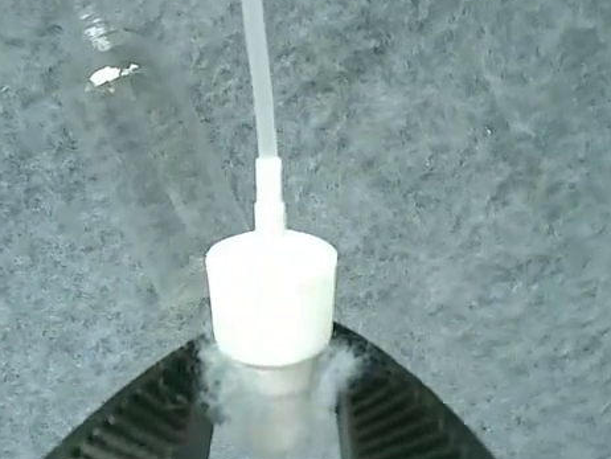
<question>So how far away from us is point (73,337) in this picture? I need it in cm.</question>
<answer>26 cm</answer>
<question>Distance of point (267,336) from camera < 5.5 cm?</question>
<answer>no</answer>
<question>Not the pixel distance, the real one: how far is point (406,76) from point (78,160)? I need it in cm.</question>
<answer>13 cm</answer>
